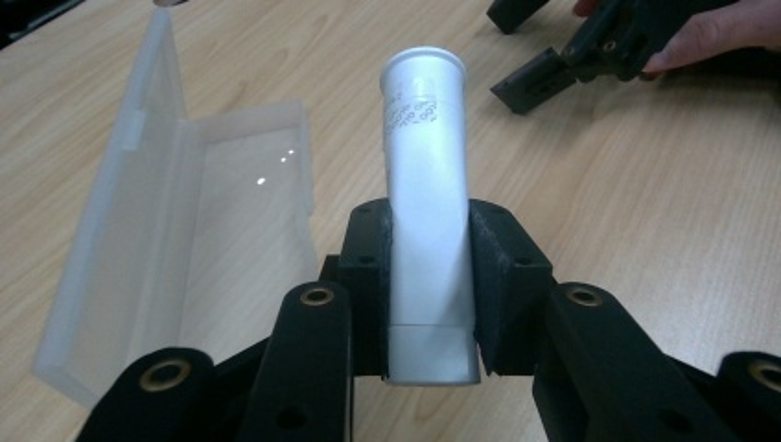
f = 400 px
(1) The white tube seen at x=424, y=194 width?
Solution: 1.9cm
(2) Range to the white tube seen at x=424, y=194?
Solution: 10.0cm
